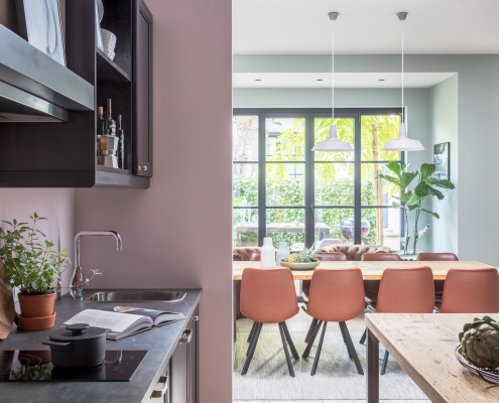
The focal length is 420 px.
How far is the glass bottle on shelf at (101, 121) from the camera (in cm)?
167.1
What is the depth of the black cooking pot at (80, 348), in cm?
114.0
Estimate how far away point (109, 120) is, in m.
1.677
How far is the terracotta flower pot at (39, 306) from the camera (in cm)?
147.6
